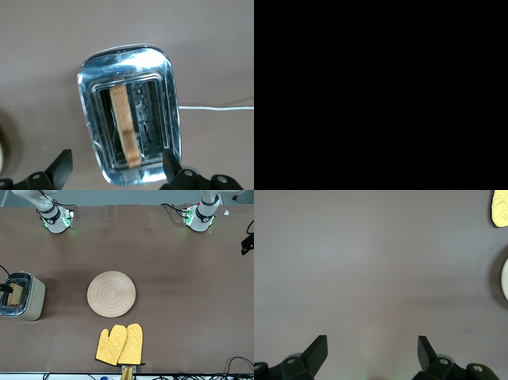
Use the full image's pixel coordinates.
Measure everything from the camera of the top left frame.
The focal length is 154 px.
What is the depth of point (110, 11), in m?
0.37
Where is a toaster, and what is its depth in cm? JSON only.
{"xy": [170, 91], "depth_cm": 24.3}
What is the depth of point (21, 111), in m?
0.42
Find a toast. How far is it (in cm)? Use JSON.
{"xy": [125, 126], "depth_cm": 24.0}
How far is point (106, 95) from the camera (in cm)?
25.5
